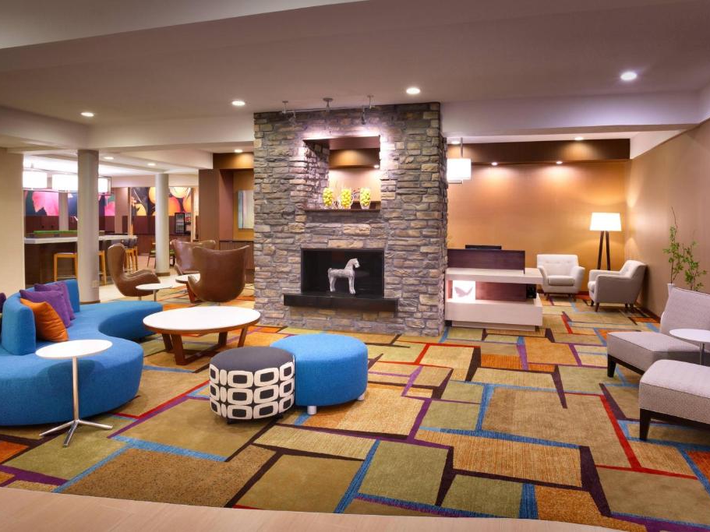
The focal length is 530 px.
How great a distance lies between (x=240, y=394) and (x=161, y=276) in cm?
988

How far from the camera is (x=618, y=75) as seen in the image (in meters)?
5.15

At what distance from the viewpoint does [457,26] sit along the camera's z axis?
3829mm

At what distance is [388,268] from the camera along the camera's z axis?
21.2 ft

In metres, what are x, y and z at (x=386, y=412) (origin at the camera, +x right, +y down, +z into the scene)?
(0.22, 1.05, 3.83)

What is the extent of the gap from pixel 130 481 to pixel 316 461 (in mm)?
987

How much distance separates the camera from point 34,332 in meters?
3.79

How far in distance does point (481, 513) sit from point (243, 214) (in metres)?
9.60

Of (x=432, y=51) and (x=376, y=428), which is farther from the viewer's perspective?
(x=432, y=51)

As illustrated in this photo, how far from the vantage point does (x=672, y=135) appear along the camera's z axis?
23.0 ft

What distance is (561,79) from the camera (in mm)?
5301

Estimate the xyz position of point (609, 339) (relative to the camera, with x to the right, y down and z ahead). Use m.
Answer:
(2.22, 0.64, 4.63)

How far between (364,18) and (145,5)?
1.29 metres

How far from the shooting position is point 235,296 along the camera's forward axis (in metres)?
7.55

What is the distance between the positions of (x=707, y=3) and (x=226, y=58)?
3610 mm

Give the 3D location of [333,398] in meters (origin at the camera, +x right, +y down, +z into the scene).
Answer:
(-0.15, 0.95, 3.80)

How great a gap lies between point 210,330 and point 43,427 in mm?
1502

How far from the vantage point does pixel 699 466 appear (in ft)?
9.93

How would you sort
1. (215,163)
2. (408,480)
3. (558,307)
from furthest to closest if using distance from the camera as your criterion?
(215,163) → (558,307) → (408,480)

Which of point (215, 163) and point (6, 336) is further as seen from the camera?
point (215, 163)

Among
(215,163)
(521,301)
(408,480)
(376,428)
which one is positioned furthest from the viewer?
(215,163)

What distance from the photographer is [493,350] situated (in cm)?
571
